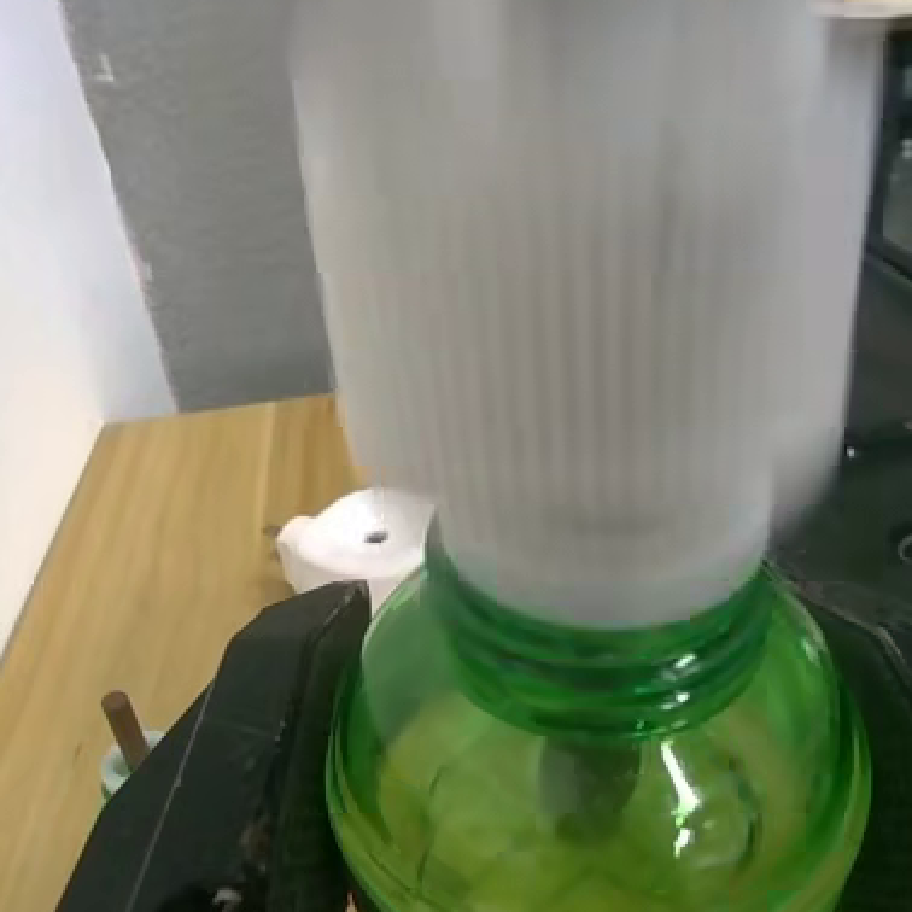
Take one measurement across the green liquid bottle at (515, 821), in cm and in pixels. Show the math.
True size ≈ 3.8 cm
Edge pixels: (332, 806), (854, 851)
Apparent size = √((854 − 332)² + (851 − 806)²) = 524 px
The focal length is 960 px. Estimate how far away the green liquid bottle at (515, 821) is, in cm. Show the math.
Depth = focal length × true size / apparent size = 960 × 3.8 / 524 = 7.0 cm
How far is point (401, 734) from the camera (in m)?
0.069
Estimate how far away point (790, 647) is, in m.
0.070
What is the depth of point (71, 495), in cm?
52.8
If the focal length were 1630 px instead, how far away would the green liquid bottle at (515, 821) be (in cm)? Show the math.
Depth = focal length × true size / apparent size = 1630 × 3.8 / 524 = 11.8 cm
